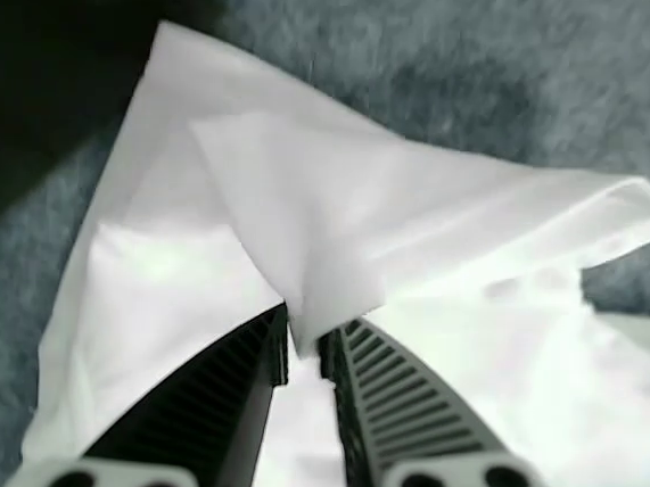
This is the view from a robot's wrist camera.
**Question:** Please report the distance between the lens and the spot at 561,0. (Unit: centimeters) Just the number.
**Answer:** 13.6

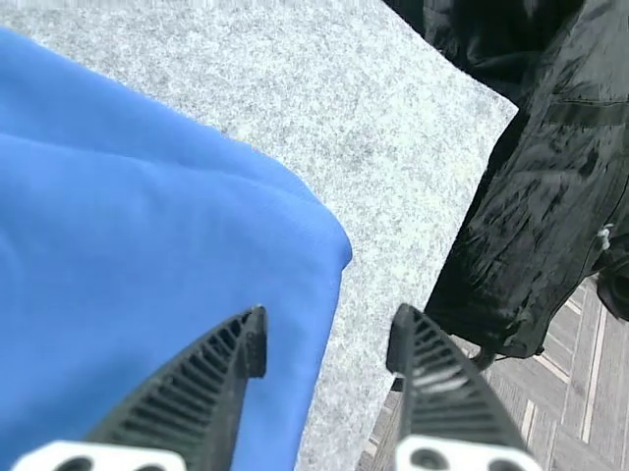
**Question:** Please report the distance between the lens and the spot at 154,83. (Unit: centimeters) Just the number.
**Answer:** 21.9

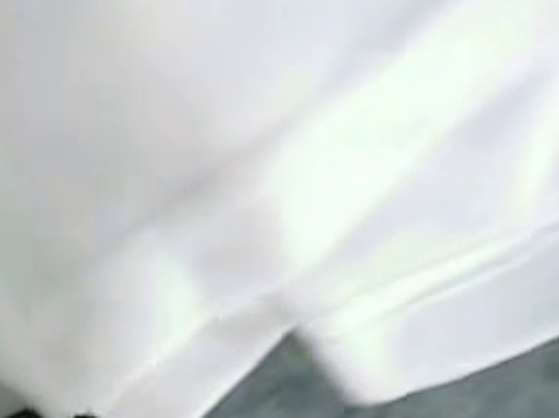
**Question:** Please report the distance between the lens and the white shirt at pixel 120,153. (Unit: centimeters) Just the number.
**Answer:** 13.7

